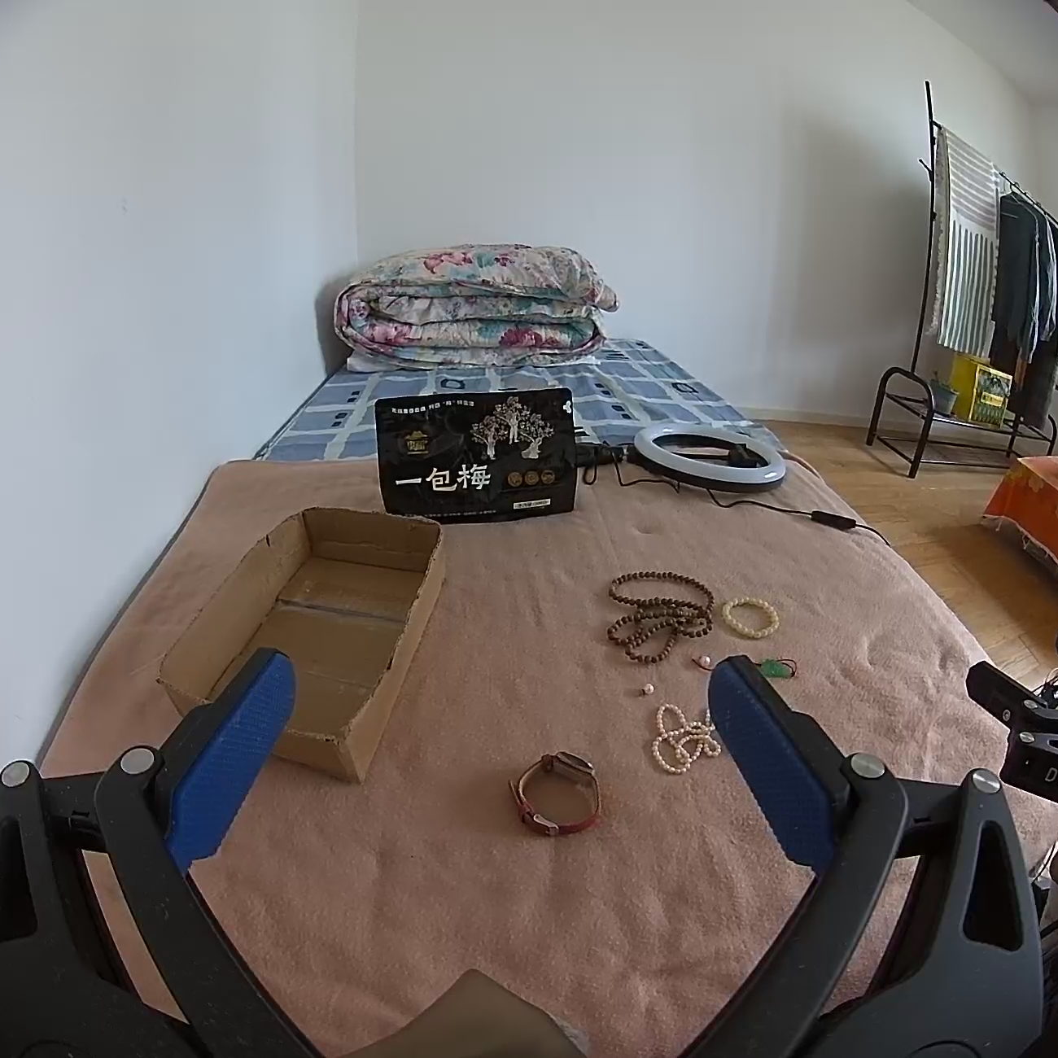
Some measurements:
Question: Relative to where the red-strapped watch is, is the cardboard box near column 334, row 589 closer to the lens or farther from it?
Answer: Farther

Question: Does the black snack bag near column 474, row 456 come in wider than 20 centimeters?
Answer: No

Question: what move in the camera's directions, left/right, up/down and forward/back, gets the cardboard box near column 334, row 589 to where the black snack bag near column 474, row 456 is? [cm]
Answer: Right 13.7 centimeters / up 14.3 centimeters / forward 11.1 centimeters

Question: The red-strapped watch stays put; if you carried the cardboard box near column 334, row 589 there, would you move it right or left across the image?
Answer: Right

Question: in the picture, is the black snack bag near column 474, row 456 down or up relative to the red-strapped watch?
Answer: Up

